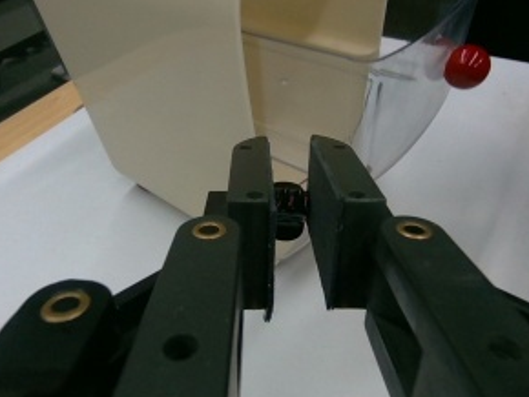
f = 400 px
**How wide does the smaller red knob at pixel (469, 64) measure?**
1.6 cm

